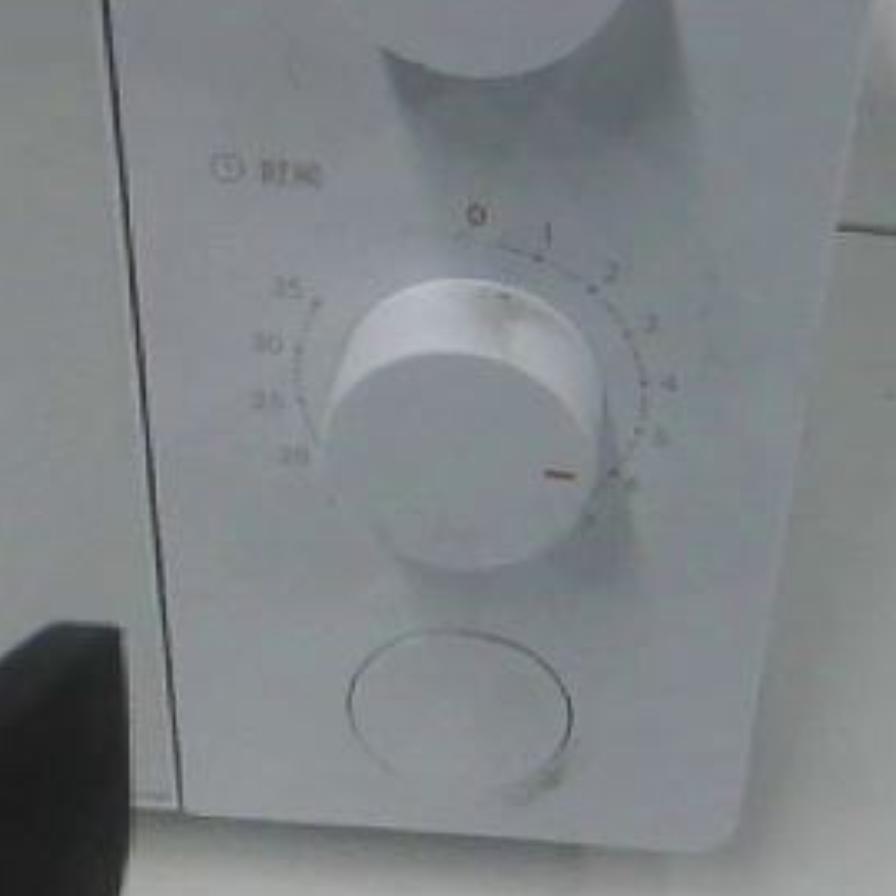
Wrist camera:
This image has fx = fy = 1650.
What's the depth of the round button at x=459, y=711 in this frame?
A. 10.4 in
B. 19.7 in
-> A
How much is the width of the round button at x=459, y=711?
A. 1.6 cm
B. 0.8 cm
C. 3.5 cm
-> C
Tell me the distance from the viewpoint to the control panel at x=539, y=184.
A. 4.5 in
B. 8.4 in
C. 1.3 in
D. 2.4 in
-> B
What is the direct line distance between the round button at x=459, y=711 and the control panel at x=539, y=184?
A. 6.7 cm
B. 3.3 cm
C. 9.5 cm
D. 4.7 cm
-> C
